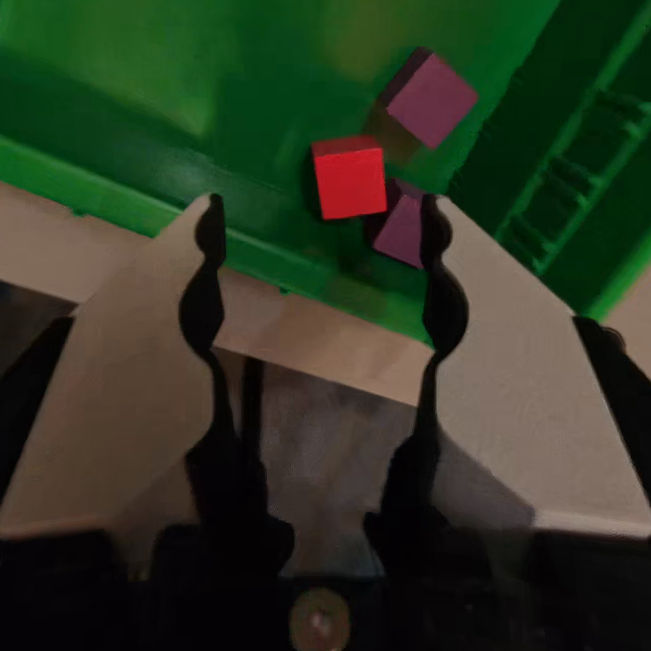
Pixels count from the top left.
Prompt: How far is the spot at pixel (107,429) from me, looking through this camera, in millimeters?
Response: 76 mm.

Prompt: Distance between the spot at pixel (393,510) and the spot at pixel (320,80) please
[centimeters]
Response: 30.5 cm.

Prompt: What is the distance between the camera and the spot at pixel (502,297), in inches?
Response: 3.8 in.

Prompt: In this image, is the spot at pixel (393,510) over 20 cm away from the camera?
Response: Yep.

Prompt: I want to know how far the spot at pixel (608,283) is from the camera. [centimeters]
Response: 14.3 cm.

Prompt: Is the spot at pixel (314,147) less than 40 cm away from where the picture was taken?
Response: Yep.

